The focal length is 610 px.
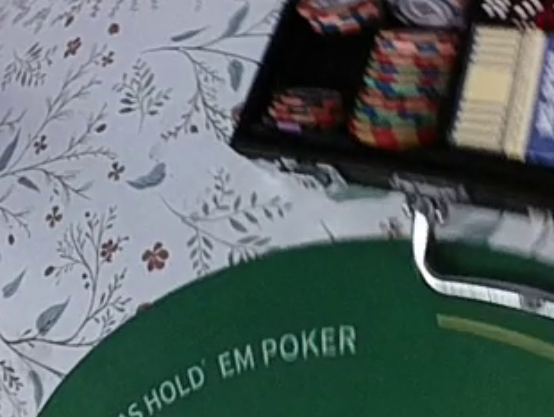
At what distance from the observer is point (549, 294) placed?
234 millimetres

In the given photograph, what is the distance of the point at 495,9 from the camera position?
0.274m

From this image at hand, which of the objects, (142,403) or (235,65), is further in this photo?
(235,65)

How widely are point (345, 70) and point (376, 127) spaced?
5.4cm

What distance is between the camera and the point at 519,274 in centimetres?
24.7

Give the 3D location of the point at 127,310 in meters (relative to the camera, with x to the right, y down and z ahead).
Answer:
(-0.083, 0.055, 0.328)

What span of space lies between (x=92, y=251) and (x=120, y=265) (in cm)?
2.6

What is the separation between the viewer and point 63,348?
0.341 meters

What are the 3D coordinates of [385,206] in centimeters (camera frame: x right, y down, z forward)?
(5.1, -0.1, 28.6)

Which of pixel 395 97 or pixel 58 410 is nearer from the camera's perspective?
pixel 395 97

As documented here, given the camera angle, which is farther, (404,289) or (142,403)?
(142,403)

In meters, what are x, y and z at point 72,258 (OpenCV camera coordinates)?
(-0.126, 0.029, 0.359)

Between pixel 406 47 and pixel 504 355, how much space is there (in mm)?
142

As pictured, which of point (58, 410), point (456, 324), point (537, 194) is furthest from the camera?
point (58, 410)

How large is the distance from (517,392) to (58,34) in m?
0.407

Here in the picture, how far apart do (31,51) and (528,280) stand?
404 mm

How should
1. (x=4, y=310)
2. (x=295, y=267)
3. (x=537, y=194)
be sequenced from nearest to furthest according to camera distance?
1. (x=537, y=194)
2. (x=295, y=267)
3. (x=4, y=310)

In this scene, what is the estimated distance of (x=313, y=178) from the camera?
30.5 cm

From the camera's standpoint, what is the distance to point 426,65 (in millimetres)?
262

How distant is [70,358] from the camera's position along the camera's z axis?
33.5 centimetres

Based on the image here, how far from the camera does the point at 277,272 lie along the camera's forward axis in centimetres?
29.6

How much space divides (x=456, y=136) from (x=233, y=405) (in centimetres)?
16.2

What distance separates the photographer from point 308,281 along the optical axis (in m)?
0.287
